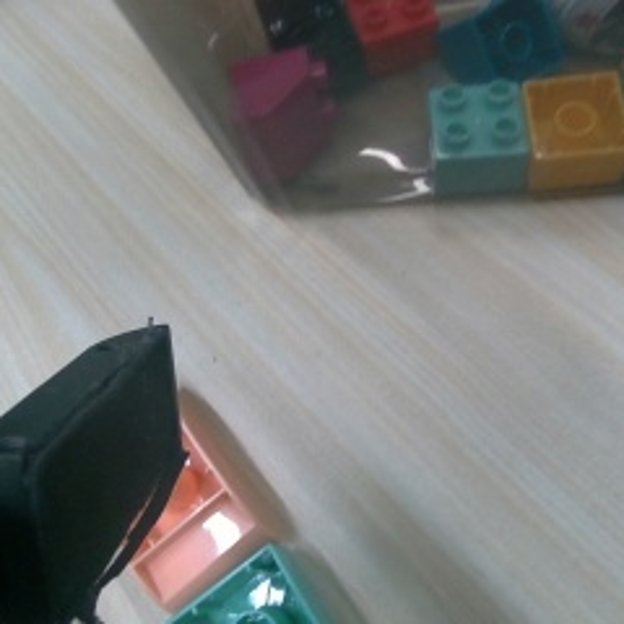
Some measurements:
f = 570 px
[request] I'm about to grab the teal brick @ x=479, y=118. How wide is it?
[reply] 3.2 centimetres
